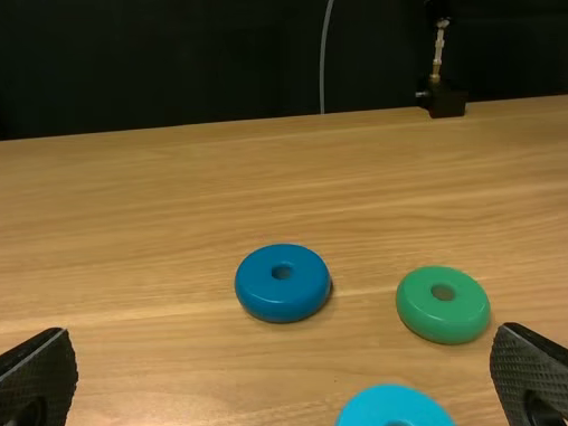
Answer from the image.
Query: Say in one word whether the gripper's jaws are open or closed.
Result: Open
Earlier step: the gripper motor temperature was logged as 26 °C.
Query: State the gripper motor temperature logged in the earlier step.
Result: 26 °C
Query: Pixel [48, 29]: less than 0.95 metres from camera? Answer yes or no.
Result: yes
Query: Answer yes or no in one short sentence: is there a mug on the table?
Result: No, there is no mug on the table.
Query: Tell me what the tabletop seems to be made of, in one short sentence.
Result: It seems to be made of wood.
